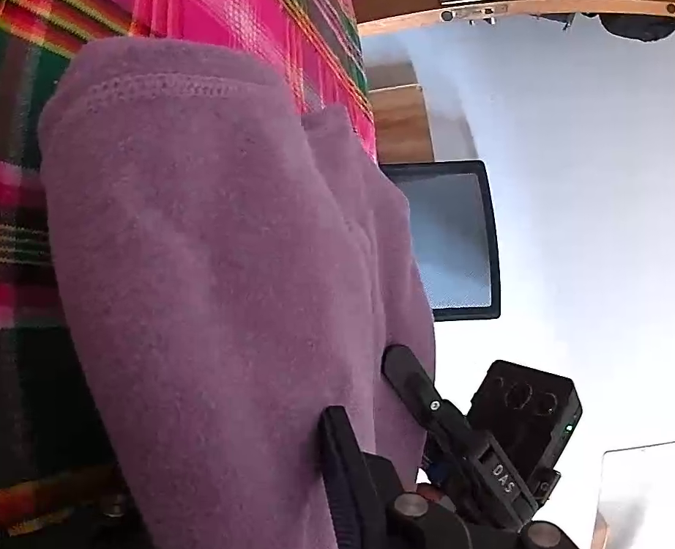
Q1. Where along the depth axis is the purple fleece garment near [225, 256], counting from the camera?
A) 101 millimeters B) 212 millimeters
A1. A)

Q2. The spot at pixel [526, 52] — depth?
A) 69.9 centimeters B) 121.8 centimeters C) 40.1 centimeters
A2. B)

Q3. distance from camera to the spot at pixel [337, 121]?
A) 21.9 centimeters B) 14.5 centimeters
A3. A)

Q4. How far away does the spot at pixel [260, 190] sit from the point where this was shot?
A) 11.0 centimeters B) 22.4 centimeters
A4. A)

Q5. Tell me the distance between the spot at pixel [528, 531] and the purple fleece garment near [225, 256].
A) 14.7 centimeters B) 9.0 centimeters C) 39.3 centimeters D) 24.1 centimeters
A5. B)

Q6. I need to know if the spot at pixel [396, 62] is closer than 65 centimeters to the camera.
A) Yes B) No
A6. B)

